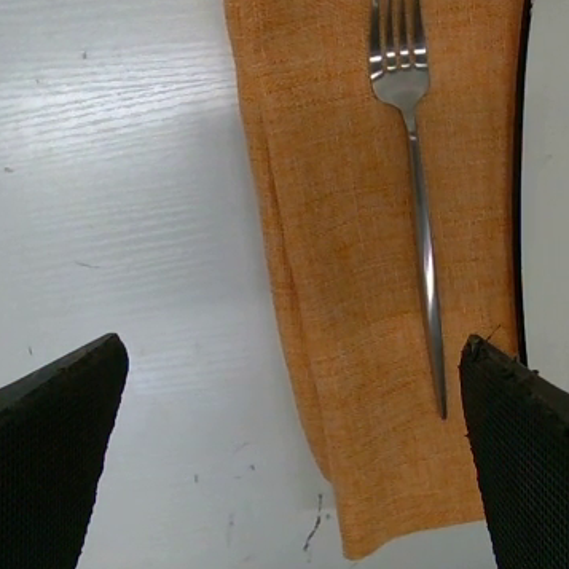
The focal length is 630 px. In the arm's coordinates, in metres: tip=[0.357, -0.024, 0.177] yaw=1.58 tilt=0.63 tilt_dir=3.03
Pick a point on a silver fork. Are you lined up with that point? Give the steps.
Silver fork: pixel (400, 78)
Where the gripper would land, going straight down: (275, 229)
Error right in the picture ≈ 0.056 m
Error up in the picture ≈ 0.068 m
Picture right, in the arm's axes = (cos(yaw), sin(yaw)) = (cos(1.58), sin(1.58)) = (-0.009, 1.000)
Picture up, in the arm's axes = (-sin(yaw), cos(yaw)) = (-1.000, -0.009)
Move = error right · picture right + error up · picture up = 0.056 · (-0.009, 1.000) + 0.068 · (-1.000, -0.009) = (-0.069, 0.055) m
Target = tip + move = (0.357, -0.024) + (-0.069, 0.055) = (0.288, 0.031) m
Distance to move = √((-0.069)² + 0.055²) = 0.088 m
Lined up (within 0.02 m)? 0.088 ≥ 0.02, so no
